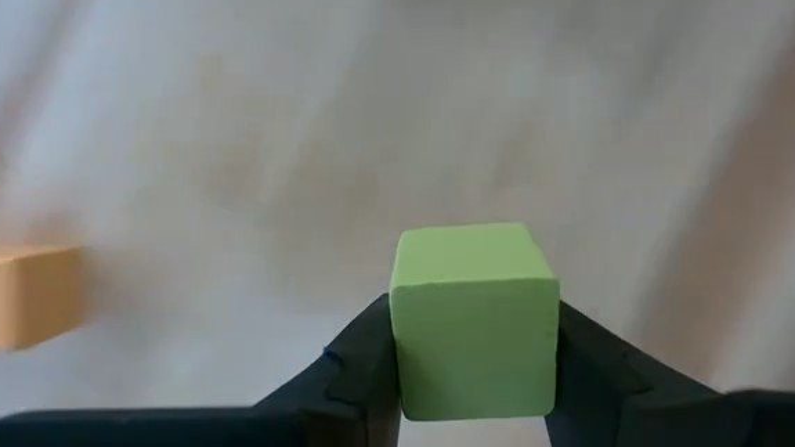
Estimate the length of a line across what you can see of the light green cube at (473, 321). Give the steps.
Real size ≈ 3.0 cm
Endpoints: (391, 326), (557, 317)
Size in pixels = √((557 − 391)² + (326 − 317)²) = 166 px
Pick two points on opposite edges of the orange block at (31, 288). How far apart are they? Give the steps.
Real size ≈ 3.2 cm
Endpoints: (31, 247), (31, 345)
Size in pixels = 345 − 247 = 98 px
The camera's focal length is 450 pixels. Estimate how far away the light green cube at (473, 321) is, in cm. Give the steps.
Distance = focal length × real size / size in pixels = 450 × 3.0 / 166 = 8.1 cm
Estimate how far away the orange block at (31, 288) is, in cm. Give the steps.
Distance = focal length × real size / size in pixels = 450 × 3.2 / 98 = 14.7 cm
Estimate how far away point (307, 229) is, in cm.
16.2
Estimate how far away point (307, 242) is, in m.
0.163
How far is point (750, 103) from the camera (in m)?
0.160
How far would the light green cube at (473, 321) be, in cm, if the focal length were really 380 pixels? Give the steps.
Distance = focal length × real size / size in pixels = 380 × 3.0 / 166 = 6.9 cm
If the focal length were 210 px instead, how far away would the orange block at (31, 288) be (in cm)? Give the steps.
Distance = focal length × real size / size in pixels = 210 × 3.2 / 98 = 6.9 cm
